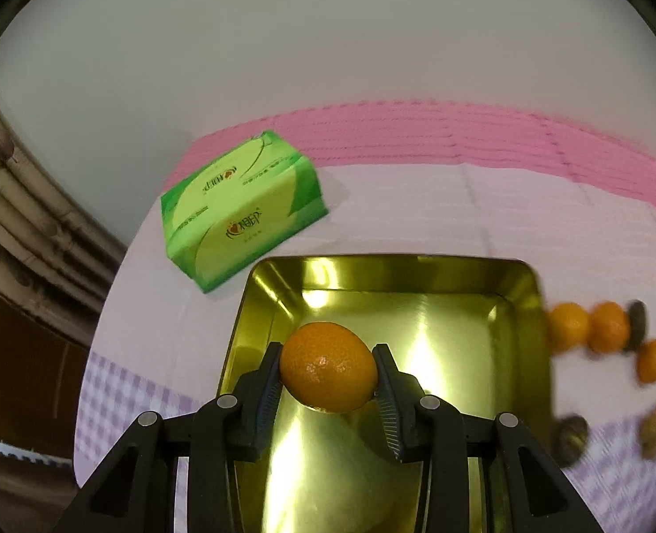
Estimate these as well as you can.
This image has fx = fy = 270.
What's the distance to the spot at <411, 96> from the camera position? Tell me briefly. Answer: Approximately 31.4cm.
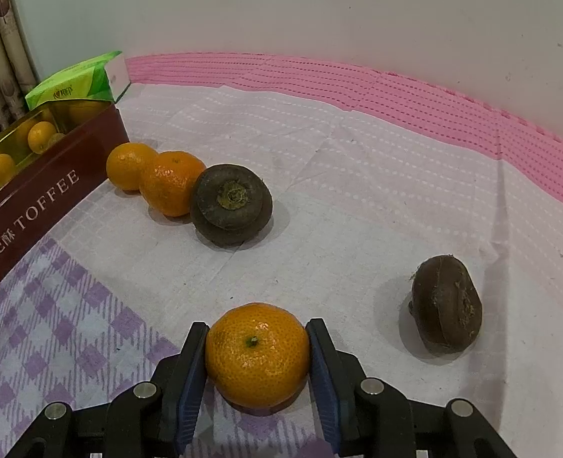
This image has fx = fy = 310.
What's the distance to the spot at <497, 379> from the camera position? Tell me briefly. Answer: Approximately 9.2cm.
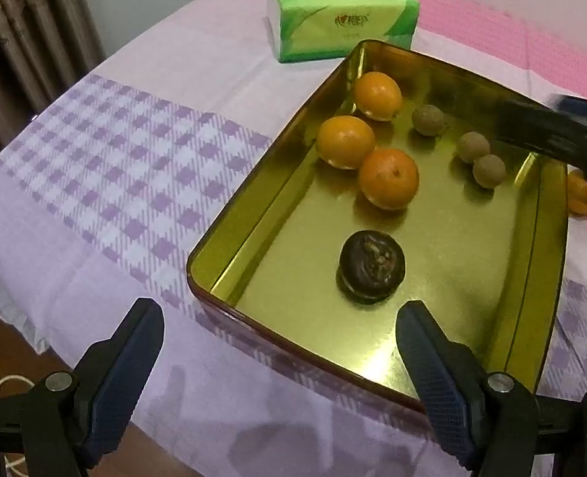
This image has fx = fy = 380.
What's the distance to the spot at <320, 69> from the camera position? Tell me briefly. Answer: Approximately 32.2cm.
